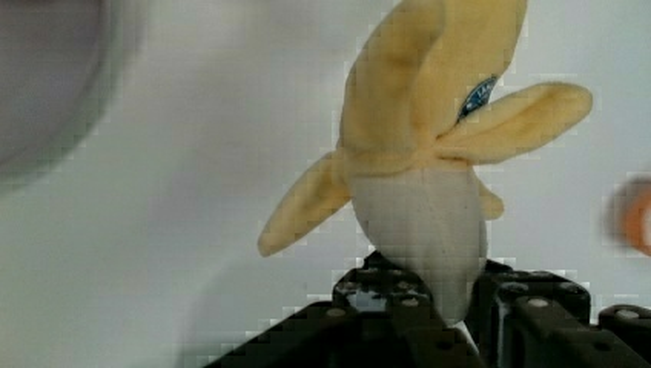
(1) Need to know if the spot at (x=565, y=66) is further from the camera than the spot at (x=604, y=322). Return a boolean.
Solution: true
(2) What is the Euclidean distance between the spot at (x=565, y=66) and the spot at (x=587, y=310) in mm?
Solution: ~239 millimeters
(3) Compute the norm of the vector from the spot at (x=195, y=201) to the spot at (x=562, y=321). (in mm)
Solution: ~262 millimeters
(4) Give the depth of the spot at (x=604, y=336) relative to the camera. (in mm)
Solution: ~92 millimeters
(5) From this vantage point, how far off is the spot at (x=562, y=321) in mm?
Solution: ~106 millimeters
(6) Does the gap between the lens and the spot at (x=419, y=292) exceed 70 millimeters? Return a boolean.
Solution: true
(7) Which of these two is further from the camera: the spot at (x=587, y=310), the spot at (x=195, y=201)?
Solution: the spot at (x=195, y=201)
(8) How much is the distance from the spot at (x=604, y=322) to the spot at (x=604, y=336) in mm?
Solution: ~17 millimeters
